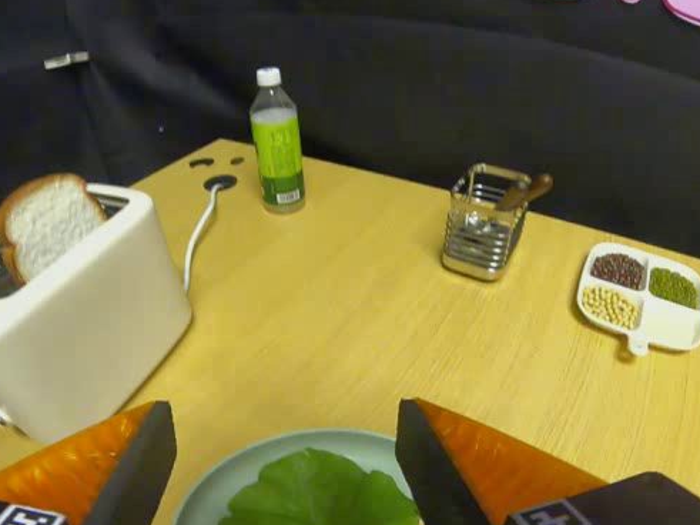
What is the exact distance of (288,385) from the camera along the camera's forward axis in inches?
15.67

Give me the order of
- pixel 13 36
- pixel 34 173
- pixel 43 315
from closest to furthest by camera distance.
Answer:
pixel 43 315 < pixel 13 36 < pixel 34 173

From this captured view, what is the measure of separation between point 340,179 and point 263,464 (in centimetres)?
51.7

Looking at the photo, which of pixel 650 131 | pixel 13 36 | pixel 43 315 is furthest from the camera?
pixel 13 36

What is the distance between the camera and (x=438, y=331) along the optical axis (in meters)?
0.450

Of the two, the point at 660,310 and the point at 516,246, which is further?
the point at 516,246

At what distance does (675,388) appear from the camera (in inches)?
13.80

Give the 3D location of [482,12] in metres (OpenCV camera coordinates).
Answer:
(0.183, -0.363, 0.506)

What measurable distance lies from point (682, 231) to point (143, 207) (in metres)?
0.678

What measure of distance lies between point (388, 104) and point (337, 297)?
0.364 metres

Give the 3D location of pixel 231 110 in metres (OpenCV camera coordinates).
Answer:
(-0.225, -0.337, 0.840)

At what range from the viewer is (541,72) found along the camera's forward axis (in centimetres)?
52.6

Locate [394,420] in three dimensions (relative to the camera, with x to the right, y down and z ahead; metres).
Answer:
(0.039, 0.150, 0.368)

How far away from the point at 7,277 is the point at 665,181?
2.426ft

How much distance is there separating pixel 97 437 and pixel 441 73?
0.634m

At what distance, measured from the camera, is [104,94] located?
0.886m

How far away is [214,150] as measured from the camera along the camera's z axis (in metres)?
0.842

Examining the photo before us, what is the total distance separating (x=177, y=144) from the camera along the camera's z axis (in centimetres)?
96.1

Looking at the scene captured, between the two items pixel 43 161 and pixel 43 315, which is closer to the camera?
pixel 43 315

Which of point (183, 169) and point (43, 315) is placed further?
point (183, 169)

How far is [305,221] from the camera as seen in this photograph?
0.617 meters

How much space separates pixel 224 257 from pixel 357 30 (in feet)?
1.373

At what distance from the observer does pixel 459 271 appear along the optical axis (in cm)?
52.2
